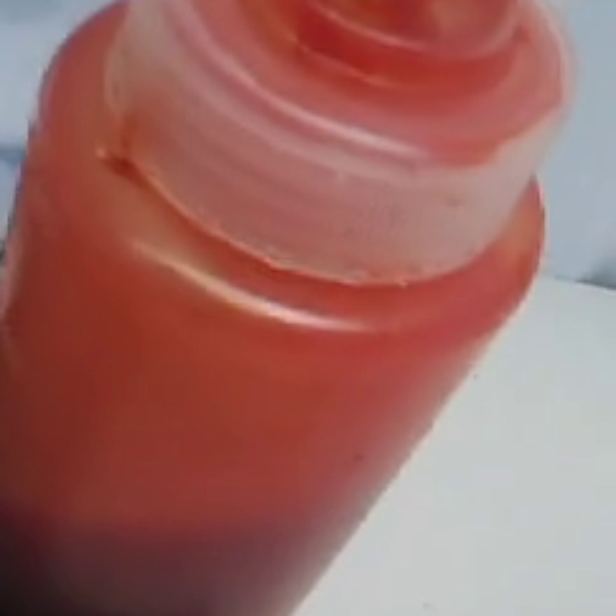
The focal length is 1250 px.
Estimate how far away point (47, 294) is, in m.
0.143
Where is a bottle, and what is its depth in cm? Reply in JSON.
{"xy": [276, 230], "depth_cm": 12.5}
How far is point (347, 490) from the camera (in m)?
0.158
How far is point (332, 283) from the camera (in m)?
0.130
